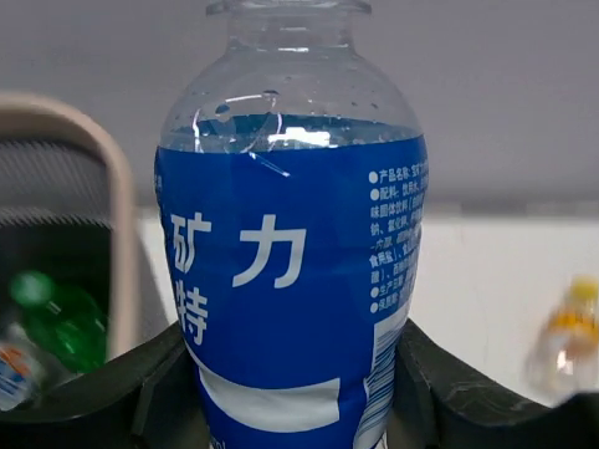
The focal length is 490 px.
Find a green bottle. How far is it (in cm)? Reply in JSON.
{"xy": [62, 319], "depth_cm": 39.9}
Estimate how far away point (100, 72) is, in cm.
43.5
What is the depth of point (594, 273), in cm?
65.1
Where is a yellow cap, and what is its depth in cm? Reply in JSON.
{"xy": [584, 287], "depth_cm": 60.7}
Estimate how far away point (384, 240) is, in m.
0.090
